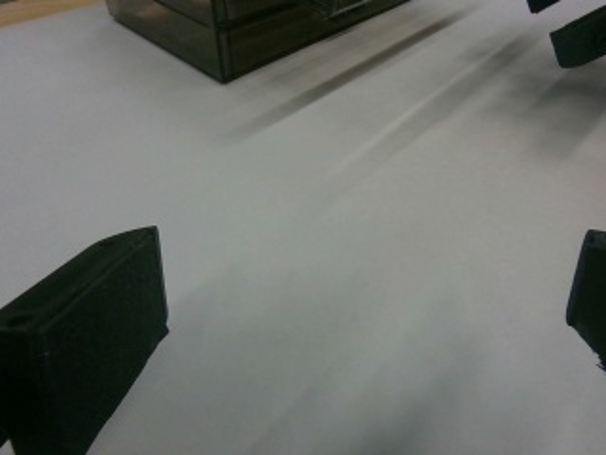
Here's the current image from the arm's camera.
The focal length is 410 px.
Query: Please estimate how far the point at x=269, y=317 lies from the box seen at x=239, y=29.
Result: 18.3 centimeters or so.
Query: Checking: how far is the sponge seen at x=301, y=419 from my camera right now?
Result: The camera can't see the sponge from here.
